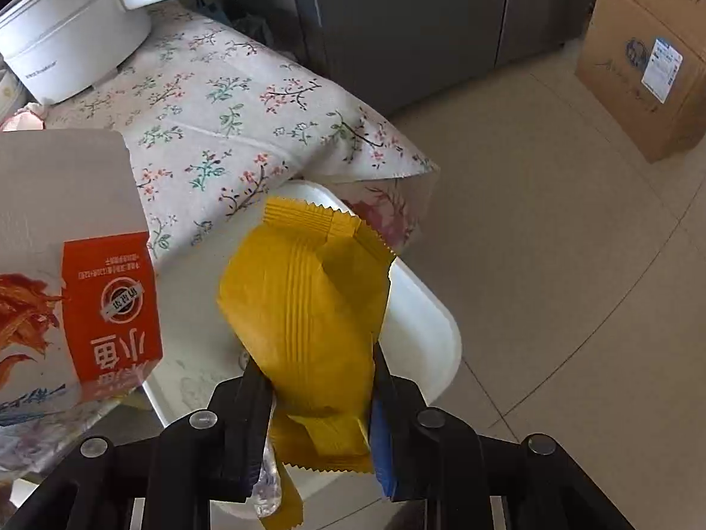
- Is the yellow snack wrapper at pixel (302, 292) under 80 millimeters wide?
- yes
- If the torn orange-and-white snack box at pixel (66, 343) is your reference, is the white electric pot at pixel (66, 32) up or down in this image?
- up
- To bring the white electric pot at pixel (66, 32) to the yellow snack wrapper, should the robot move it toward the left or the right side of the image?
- right
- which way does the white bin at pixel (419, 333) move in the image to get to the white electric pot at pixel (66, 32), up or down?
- up
